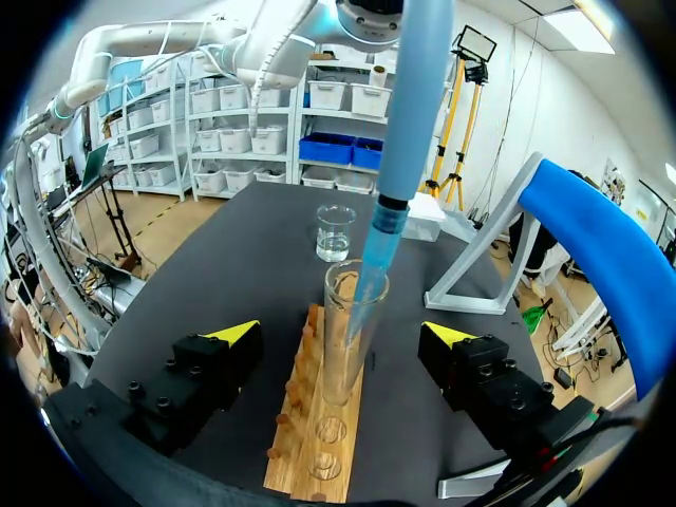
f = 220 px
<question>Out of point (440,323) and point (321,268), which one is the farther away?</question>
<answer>I think point (321,268).</answer>
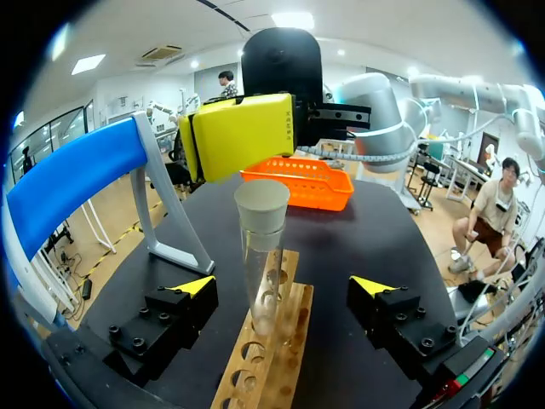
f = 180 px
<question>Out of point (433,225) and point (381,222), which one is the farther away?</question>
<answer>I think point (433,225).</answer>
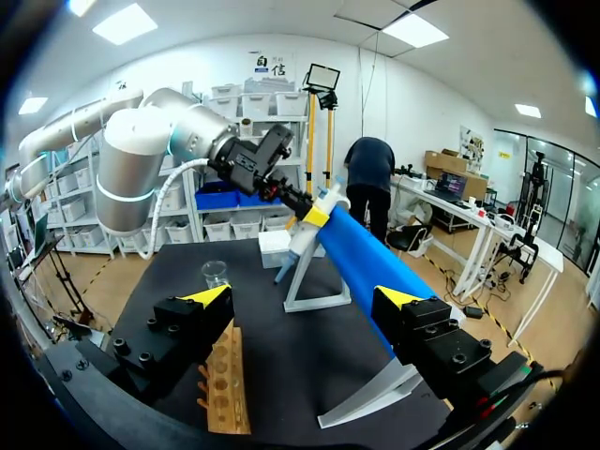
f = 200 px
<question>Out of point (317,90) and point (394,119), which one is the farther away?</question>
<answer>I think point (394,119).</answer>
